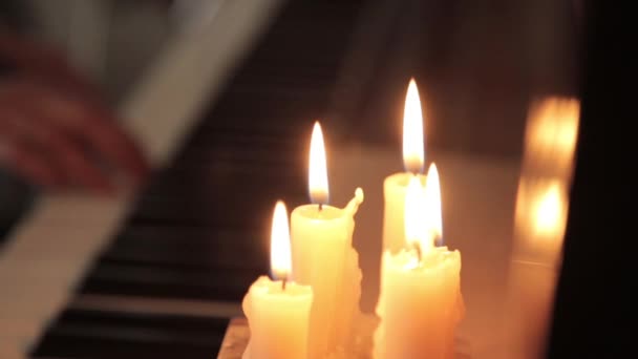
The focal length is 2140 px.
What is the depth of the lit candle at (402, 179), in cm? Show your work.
Edge pixels: (420, 98), (383, 251)
Actual size: about 5.1 cm
Size in pixels = sqrt((420 - 383)^2 + (251 - 98)^2) = 157 px
Depth = focal length * actual size / size in pixels = 2140 * 5.1 / 157 = 69.5 cm
